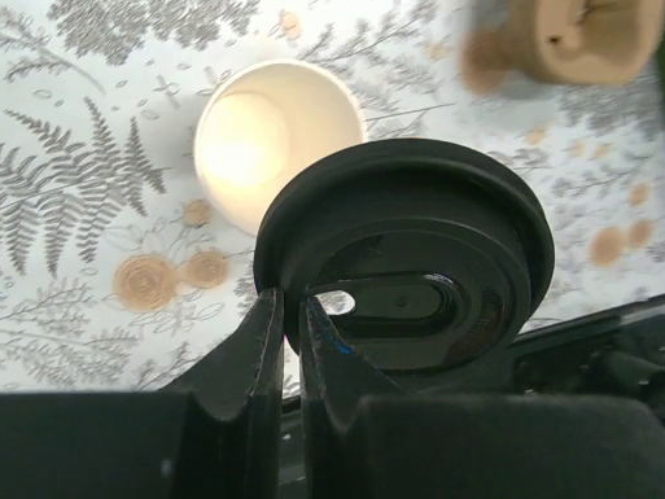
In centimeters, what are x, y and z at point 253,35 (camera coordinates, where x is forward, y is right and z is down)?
(31.3, -4.9, -13.4)

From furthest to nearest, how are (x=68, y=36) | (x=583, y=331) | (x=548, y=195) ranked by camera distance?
(x=583, y=331) > (x=548, y=195) > (x=68, y=36)

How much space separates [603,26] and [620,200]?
17.2cm

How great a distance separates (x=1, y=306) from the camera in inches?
11.66

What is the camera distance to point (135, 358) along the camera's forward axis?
33.8 cm

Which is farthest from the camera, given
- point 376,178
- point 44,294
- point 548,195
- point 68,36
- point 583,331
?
point 583,331

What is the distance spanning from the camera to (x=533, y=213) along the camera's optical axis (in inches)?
5.41

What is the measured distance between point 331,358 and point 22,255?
0.273m

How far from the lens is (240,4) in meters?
0.305

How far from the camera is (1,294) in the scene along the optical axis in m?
0.295

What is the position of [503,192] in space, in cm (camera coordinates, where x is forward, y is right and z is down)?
(13.4, 4.4, -1.5)

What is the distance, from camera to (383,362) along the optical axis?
0.164 m

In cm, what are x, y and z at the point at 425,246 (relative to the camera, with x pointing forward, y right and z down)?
(13.5, 2.4, -0.1)

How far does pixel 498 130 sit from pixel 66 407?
0.412 meters

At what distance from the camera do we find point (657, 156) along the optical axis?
47.9 centimetres

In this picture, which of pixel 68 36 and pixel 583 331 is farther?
pixel 583 331

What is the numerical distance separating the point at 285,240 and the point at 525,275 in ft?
0.213

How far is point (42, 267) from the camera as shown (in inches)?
11.80

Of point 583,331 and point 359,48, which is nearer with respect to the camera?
point 359,48

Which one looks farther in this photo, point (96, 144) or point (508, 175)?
point (96, 144)

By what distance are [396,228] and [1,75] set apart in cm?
25.8

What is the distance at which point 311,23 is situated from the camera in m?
0.325

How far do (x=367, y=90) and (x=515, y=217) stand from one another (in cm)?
23.7
